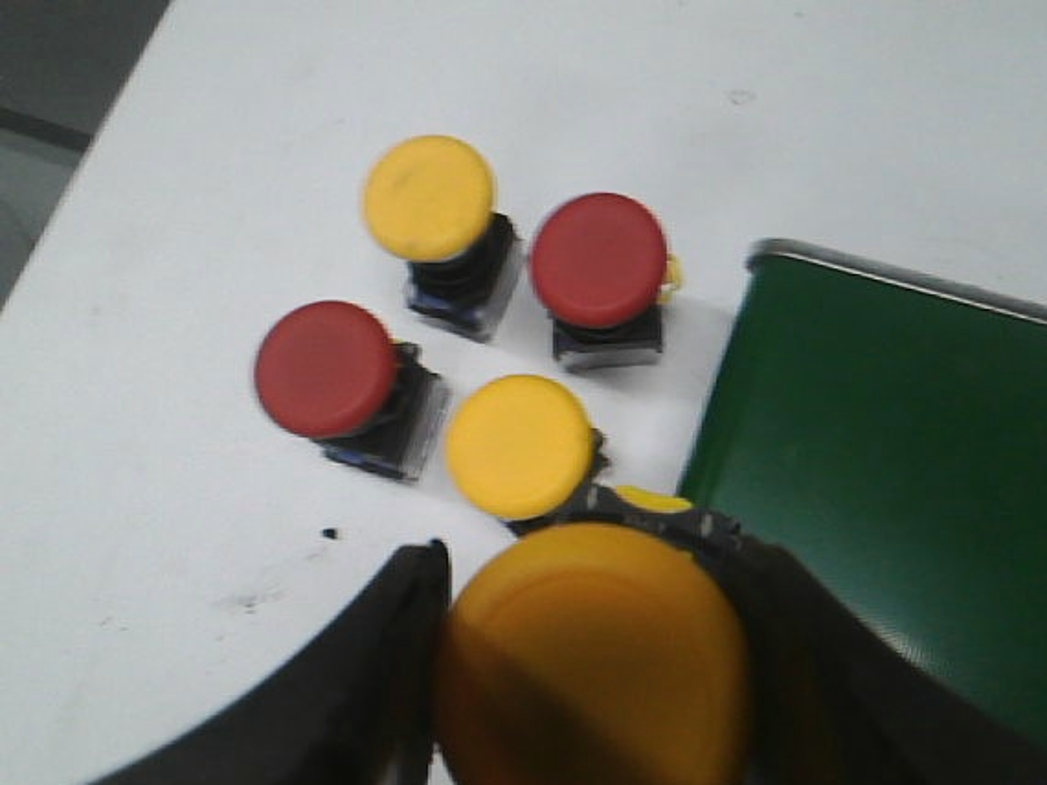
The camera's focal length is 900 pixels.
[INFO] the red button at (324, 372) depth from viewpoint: 24 centimetres
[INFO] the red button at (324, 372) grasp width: 4 centimetres
